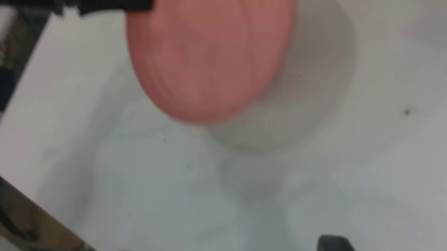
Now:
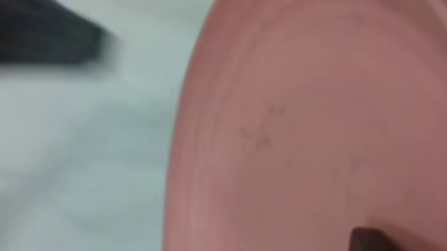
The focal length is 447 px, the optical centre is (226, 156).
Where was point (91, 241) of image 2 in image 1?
[184, 208]
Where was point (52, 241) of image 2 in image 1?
[145, 210]
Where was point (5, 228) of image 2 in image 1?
[96, 204]
